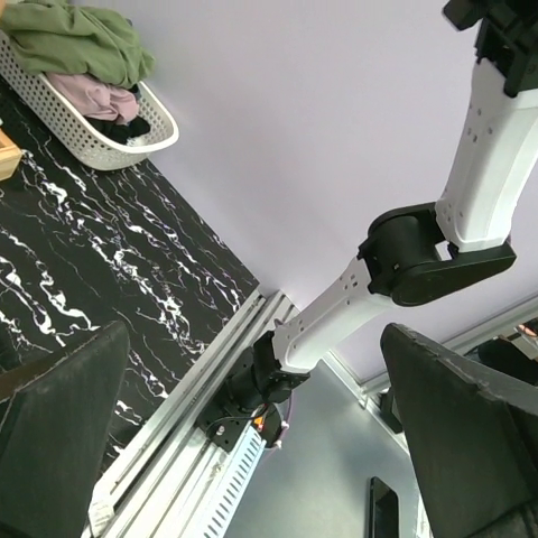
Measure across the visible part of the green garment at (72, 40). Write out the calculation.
True size ~ 22.5 cm
Opposite edges: (2, 30), (146, 51)
Size in pixels = sqrt((146 - 2)**2 + (51 - 30)**2) = 146 px
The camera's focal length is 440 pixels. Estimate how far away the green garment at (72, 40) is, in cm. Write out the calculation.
Depth = focal length * true size / size in pixels = 440 * 22.5 / 146 = 67.8 cm
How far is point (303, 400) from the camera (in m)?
0.822
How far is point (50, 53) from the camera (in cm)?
64.7
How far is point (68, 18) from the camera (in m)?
0.643
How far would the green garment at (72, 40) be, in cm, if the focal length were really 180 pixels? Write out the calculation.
Depth = focal length * true size / size in pixels = 180 * 22.5 / 146 = 27.7 cm
